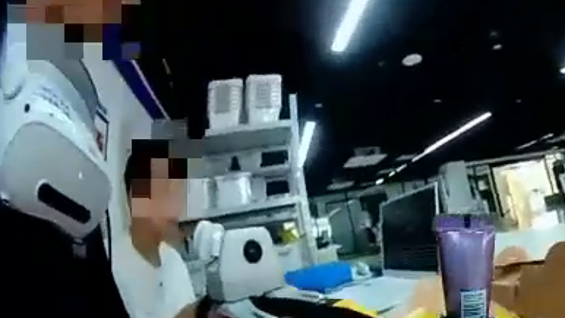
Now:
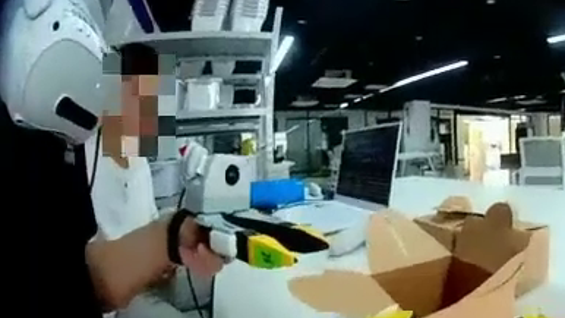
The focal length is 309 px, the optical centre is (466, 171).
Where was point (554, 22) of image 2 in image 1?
[562, 52]
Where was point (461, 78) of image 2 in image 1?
[488, 130]
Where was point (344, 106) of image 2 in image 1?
[380, 182]
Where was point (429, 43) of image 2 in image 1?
[449, 103]
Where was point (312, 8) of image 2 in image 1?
[326, 90]
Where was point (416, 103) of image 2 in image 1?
[450, 165]
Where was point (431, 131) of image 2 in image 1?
[470, 189]
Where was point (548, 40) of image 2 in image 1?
[561, 71]
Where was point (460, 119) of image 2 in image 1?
[496, 172]
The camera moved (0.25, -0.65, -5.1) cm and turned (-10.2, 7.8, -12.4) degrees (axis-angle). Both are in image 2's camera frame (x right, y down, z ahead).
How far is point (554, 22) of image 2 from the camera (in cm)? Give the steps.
In image 1: (562, 52)
Lens distortion: too large to triangulate
Estimated depth ≈ 369.3 cm
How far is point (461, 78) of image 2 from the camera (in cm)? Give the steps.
In image 1: (488, 130)
Lens distortion: small
Without the rotation = (488, 130) rotated by (10.2, -7.8, 12.4) degrees = (461, 74)
Disparity in y = 74 - 78 = -4 px, too small to triangulate
Estimated depth ≈ 536.1 cm
